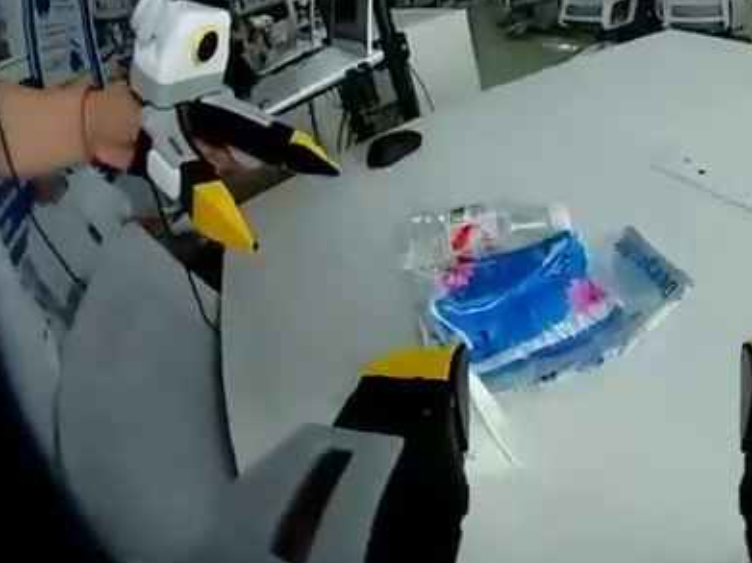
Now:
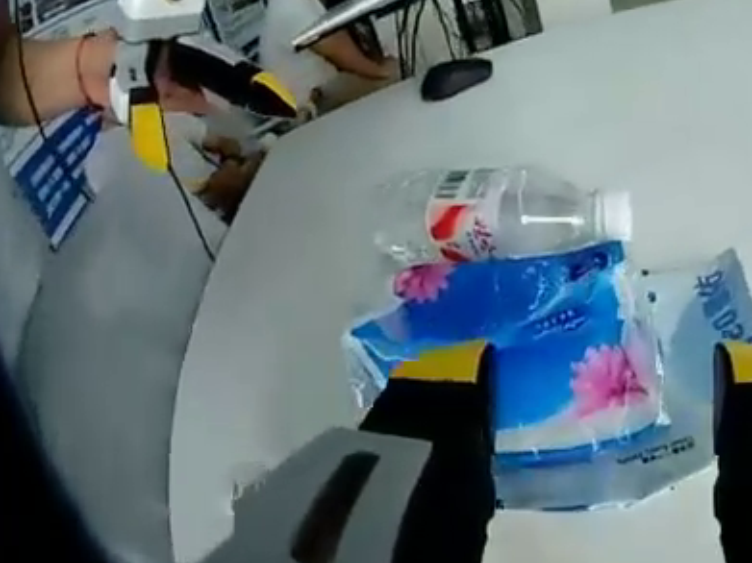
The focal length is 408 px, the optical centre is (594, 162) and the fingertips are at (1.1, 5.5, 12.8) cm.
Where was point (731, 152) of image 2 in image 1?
[615, 176]
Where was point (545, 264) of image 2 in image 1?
[529, 251]
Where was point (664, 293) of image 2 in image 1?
[596, 253]
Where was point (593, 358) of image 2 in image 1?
[575, 285]
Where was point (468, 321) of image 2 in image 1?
[490, 292]
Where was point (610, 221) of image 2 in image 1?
[559, 221]
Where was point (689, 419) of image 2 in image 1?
[634, 304]
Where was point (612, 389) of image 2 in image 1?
[590, 297]
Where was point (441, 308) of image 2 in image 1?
[470, 288]
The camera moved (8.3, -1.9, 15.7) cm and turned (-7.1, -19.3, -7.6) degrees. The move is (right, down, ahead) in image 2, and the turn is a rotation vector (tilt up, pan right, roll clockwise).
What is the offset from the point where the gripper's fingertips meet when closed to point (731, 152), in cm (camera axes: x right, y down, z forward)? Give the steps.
In image 1: (615, 176)
Lens distortion: too large to triangulate
Depth by eye: about 30.3 cm
Right of the camera: about 10.6 cm
Down from the camera: about -0.8 cm
Offset = (right, down, depth) - fingertips = (10.6, -0.8, 30.3) - (1.1, 5.5, 12.8) = (9.5, -6.3, 17.5) cm
If I closed now, would that point be between the fingertips? no
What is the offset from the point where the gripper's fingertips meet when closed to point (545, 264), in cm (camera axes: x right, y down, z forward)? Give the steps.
In image 1: (529, 251)
Lens distortion: small
With the camera's turn undone = (529, 251) rotated by (7.1, 19.3, 7.6) degrees = (660, 199)
Shift in x = 660 - 545 = 115 px
Pixels from centre = 660 - 594 = 66 px
Depth = (focal length * move right - pixels from centre * move ahead) / shift = (408 * 8.3 - 66 * 15.7) / 115 = (3386.4 - 1036.2) / 115 = 2350.2 / 115 = 20.4 cm
Right of the camera = (x - centre x) * depth / focal length = (545 - 594) * 20.4 / 408 = -2.4 cm
Down from the camera = (y - centre y) * depth / focal length = (264 - 162) * 20.4 / 408 = 5.1 cm
Offset = (right, down, depth) - fingertips = (-2.4, 5.1, 20.4) - (1.1, 5.5, 12.8) = (-3.5, -0.4, 7.6) cm
If I closed now, would that point be between the fingertips? no
